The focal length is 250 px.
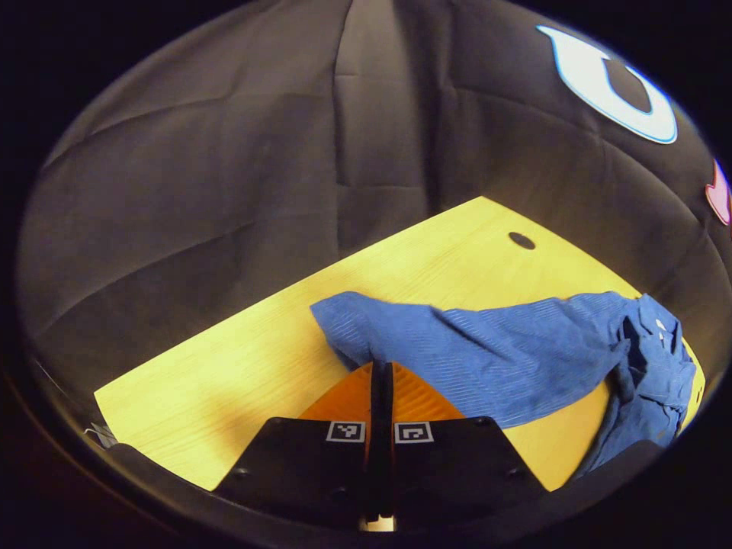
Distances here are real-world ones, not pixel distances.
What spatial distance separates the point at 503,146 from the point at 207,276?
2.406 ft

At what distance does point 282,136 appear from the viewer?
42.2 cm

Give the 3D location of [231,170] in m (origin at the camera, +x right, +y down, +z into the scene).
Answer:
(-0.282, -0.245, 0.407)

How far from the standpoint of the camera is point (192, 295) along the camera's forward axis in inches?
19.00

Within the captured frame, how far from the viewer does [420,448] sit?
58mm

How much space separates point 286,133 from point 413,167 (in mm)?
326

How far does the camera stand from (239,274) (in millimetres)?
545

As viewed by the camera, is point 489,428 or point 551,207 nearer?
point 489,428

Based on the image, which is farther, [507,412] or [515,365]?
[515,365]

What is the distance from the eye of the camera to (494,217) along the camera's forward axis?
1.365 ft

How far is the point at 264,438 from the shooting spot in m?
0.061

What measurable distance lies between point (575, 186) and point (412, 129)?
0.399 metres

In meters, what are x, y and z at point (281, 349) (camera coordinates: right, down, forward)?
(-0.072, 0.071, 0.189)

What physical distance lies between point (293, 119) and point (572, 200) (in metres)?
0.605

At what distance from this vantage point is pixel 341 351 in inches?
7.24

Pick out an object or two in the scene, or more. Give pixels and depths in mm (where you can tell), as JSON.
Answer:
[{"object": "blue garment", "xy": [503, 351], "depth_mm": 178}, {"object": "light wooden table", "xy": [236, 374]}]

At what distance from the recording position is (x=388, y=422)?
0.265 ft

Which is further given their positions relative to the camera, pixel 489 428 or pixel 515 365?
pixel 515 365
